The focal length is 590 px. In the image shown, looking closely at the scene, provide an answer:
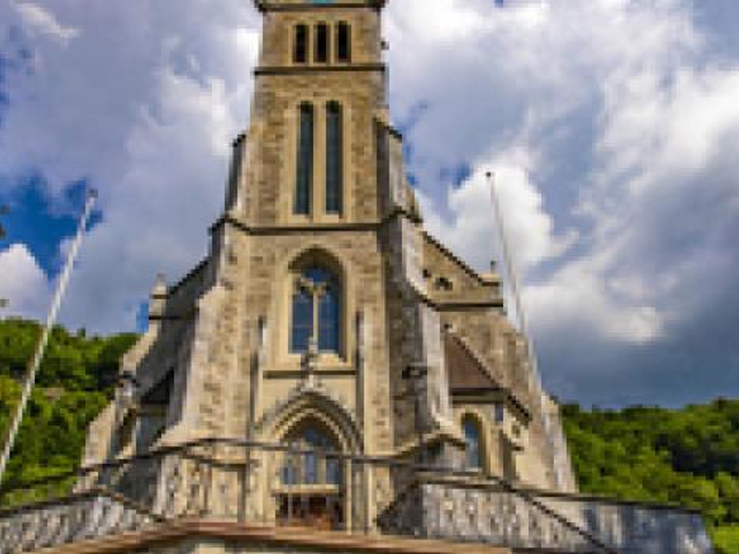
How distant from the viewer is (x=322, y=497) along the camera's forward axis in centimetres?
1406

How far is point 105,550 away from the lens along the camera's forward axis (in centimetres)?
693

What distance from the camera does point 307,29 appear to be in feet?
81.4

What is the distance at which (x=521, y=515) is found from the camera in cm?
883

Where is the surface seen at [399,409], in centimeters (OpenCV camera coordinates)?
(74, 327, 1464)

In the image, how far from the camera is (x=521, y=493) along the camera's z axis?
26.8ft

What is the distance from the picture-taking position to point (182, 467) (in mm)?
12099

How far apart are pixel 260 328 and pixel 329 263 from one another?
10.1 feet

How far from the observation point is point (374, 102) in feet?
71.0

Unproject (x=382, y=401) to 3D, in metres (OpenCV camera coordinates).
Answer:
(0.32, 3.14, 14.94)

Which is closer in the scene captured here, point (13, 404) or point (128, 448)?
point (13, 404)

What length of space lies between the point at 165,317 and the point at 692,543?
1670 centimetres

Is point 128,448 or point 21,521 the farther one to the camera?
point 128,448

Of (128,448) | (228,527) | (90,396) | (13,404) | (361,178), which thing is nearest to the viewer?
(228,527)

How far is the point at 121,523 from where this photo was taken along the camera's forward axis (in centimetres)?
806

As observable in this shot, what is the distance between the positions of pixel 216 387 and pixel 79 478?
4855 mm

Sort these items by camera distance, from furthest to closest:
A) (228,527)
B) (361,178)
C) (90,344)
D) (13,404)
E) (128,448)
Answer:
(90,344) > (361,178) > (128,448) > (13,404) > (228,527)

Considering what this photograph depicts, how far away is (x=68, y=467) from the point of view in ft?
113

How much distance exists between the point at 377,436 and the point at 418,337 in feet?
8.67

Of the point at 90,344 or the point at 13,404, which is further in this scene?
the point at 90,344

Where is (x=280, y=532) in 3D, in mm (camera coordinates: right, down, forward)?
(-1048, 3021, 6986)

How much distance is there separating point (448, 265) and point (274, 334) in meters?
7.76

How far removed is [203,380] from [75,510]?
6580mm
